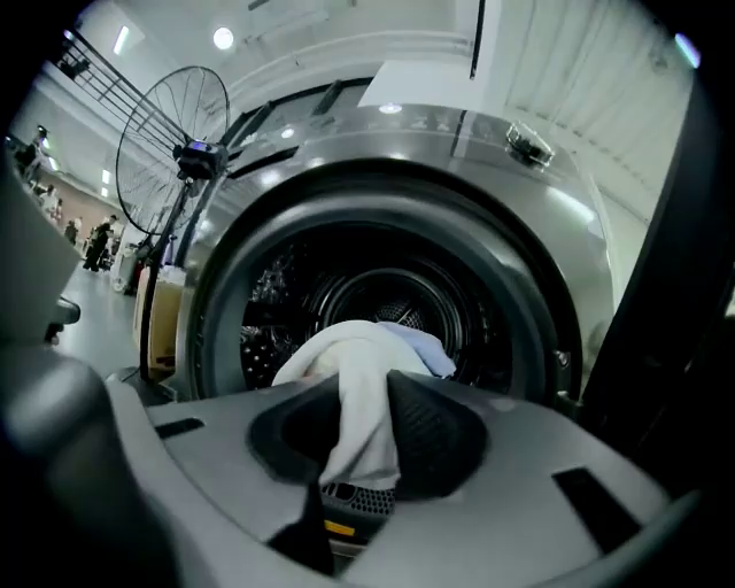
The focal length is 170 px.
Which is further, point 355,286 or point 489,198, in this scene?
point 355,286

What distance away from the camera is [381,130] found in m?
0.16

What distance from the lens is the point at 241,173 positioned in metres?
0.22

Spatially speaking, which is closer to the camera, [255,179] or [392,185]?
[392,185]

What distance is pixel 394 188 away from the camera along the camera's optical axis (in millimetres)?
162

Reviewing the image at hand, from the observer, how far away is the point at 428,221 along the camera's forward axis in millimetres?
157

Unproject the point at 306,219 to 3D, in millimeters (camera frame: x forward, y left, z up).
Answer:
(178, 70, 73)

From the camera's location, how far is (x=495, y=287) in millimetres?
154

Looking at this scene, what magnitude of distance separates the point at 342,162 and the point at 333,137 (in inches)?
2.37

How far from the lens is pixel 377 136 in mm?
161

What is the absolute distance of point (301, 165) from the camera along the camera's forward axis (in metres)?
0.17

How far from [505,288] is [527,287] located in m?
0.02

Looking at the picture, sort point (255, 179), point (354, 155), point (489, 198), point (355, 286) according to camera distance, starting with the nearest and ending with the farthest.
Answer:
point (489, 198) → point (354, 155) → point (255, 179) → point (355, 286)

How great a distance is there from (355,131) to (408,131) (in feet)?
0.21

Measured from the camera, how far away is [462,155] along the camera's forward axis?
0.14m

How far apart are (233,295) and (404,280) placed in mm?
530

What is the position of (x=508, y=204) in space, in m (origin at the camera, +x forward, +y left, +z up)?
(0.122, -0.123, 0.072)
